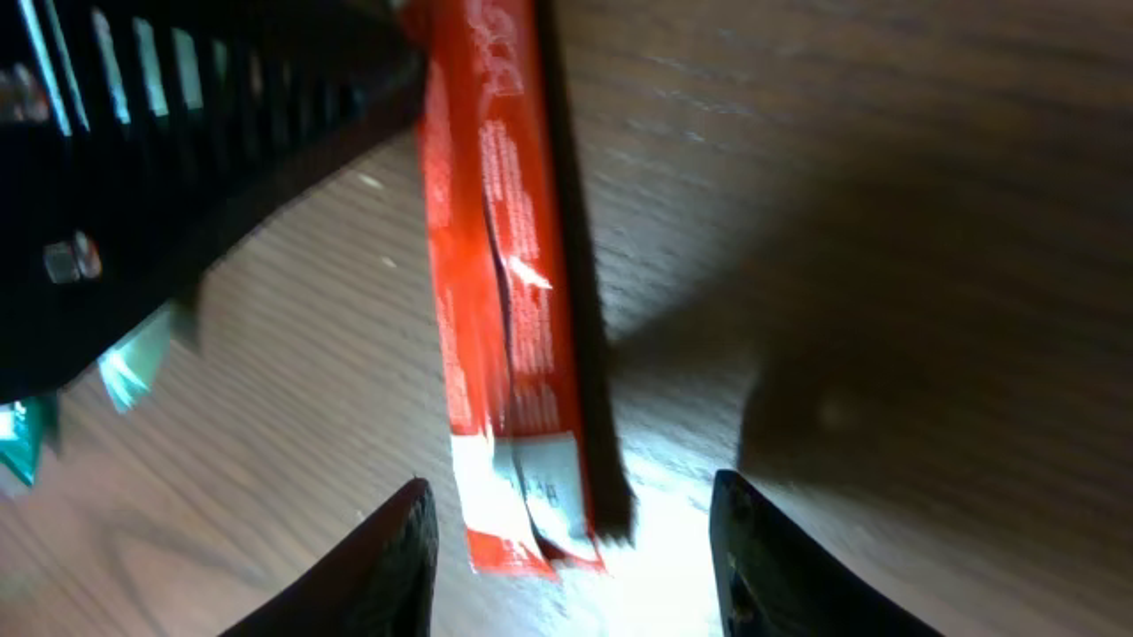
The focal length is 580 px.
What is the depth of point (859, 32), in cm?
8.2
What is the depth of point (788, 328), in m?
0.094
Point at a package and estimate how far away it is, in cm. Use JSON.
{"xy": [485, 151], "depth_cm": 10.1}
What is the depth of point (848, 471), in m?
0.095
